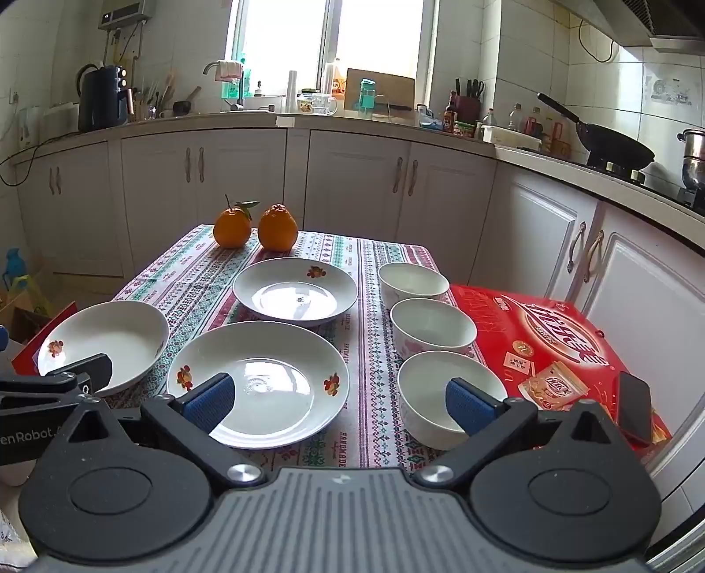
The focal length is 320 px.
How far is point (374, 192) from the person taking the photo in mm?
1247

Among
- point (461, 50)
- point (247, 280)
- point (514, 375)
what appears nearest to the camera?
point (514, 375)

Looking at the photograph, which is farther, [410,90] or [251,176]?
[410,90]

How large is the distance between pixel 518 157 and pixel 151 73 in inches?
73.85

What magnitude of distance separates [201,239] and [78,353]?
0.404 metres

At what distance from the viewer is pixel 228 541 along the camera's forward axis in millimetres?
38

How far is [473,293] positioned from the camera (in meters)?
0.608

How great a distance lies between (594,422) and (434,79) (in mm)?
1856

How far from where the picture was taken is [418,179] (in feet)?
3.983

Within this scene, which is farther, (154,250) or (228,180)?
(154,250)

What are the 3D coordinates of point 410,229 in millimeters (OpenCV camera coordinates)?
(285, -305, 1323)

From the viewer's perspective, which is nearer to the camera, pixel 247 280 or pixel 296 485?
pixel 296 485

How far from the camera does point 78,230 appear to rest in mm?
1242

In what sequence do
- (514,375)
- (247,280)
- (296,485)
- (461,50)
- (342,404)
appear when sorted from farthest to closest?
1. (461,50)
2. (247,280)
3. (514,375)
4. (342,404)
5. (296,485)

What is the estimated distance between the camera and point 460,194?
1.240 metres

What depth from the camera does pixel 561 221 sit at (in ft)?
2.533

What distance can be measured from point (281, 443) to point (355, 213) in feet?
3.766

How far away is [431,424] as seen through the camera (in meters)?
0.252

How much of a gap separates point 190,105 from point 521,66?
1.732 metres

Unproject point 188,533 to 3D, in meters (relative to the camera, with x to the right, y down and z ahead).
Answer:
(-0.024, 0.036, 0.038)

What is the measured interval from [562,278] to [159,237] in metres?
1.557

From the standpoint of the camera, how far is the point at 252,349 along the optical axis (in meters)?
0.373

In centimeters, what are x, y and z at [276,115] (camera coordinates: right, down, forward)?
(-23.9, -68.9, 105.3)
